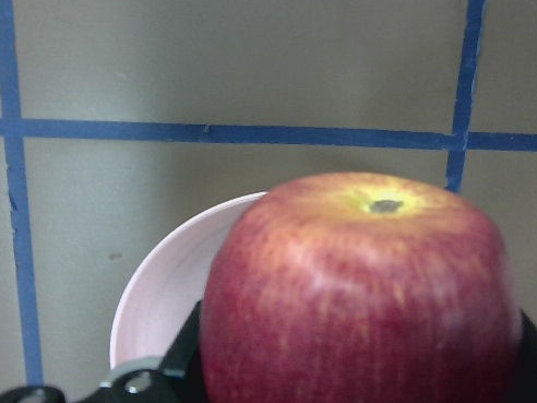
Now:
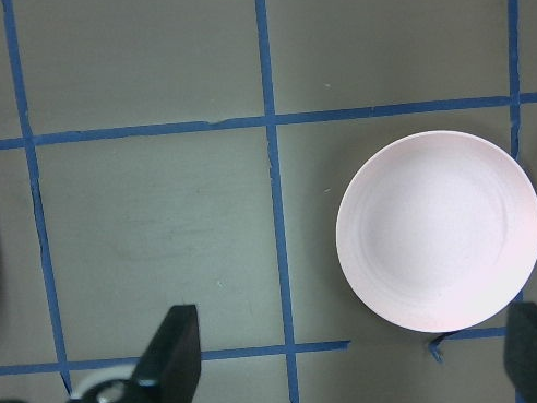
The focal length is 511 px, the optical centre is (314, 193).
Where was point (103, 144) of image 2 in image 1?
out of view
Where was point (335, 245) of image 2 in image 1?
hidden
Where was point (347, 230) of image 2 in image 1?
hidden
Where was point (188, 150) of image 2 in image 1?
out of view
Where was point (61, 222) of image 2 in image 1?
out of view
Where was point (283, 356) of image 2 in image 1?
out of view
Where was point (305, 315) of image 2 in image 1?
out of view
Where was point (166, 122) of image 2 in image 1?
out of view
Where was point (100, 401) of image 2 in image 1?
on the gripper
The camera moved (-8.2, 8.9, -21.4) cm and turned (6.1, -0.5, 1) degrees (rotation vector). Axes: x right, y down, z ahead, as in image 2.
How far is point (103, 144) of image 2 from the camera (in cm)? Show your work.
In image 1: out of view, so can't triangulate
Depth ≈ 49.7 cm
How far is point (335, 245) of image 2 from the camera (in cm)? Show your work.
In image 1: hidden, so can't triangulate
Depth ≈ 51.4 cm
